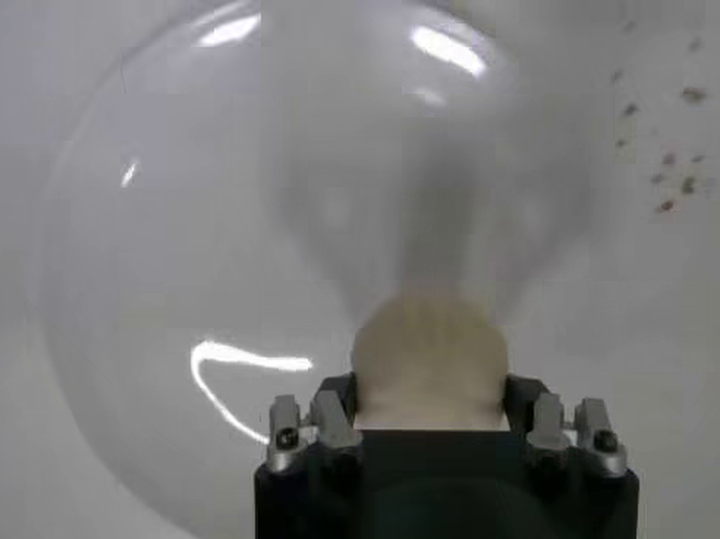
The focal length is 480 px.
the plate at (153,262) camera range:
11.5 inches
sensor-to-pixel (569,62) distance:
11.0 inches
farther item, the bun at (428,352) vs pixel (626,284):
pixel (626,284)
